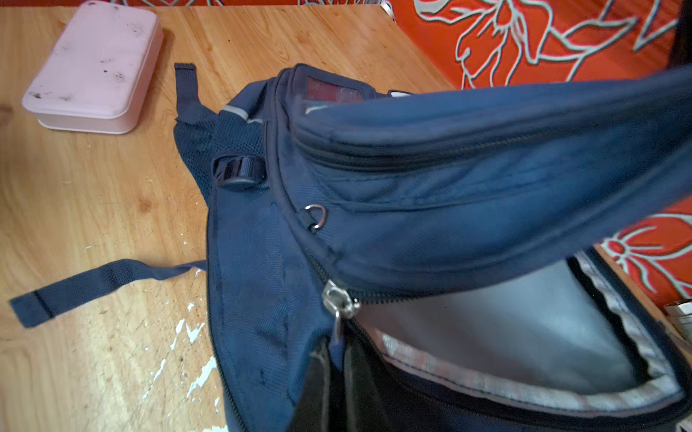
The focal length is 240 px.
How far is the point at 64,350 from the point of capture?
0.192 m

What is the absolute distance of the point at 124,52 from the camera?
0.305 meters

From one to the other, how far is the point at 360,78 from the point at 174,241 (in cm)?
39.6

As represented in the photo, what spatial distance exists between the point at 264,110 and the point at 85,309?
0.232 m

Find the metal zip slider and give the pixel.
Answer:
(338, 303)

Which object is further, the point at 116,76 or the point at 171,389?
the point at 116,76

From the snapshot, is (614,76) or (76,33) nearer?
(76,33)

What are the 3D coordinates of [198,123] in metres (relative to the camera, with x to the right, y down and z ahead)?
(-0.174, -0.099, 0.302)

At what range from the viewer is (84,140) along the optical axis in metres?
0.272

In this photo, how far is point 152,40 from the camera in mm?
333

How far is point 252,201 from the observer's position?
0.216 metres

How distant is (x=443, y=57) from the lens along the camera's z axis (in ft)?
1.846

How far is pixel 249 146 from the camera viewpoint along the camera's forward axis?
238 millimetres

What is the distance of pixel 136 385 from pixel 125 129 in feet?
0.829

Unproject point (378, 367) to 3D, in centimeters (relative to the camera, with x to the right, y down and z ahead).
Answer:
(1.7, 6.0, 9.7)

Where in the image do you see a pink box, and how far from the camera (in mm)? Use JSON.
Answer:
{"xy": [93, 67], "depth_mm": 283}

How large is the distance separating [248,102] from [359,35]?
0.397 metres

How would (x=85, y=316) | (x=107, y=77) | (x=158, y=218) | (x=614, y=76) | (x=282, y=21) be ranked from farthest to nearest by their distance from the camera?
(x=282, y=21)
(x=614, y=76)
(x=107, y=77)
(x=158, y=218)
(x=85, y=316)

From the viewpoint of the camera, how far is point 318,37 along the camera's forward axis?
48.8cm
